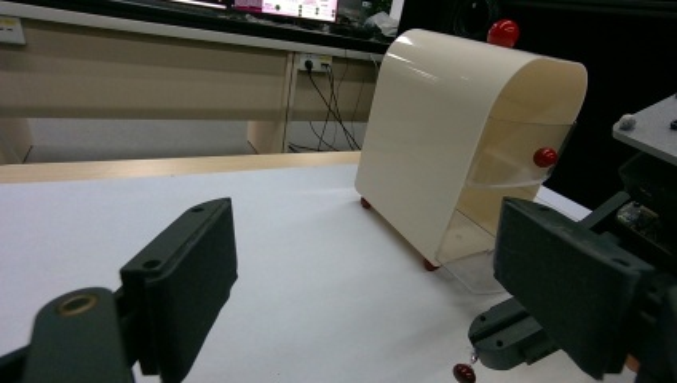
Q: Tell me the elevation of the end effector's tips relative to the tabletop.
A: I'd estimate 15.7 cm.
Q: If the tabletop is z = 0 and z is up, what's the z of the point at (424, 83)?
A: Its height is 17.4 cm.
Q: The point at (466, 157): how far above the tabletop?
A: Its height is 13.0 cm.
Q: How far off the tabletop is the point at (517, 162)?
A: It's 13.2 cm up.
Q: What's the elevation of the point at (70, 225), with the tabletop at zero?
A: Its height is 0.0 cm.
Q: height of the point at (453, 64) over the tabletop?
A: It's 19.6 cm up.
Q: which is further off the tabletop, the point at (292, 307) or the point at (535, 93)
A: It's the point at (535, 93).
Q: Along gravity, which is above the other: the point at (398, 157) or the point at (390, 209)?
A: The point at (398, 157) is higher.
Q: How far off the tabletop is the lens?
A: It's 21.1 cm up.
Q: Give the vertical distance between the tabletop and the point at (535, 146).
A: Its height is 14.7 cm.
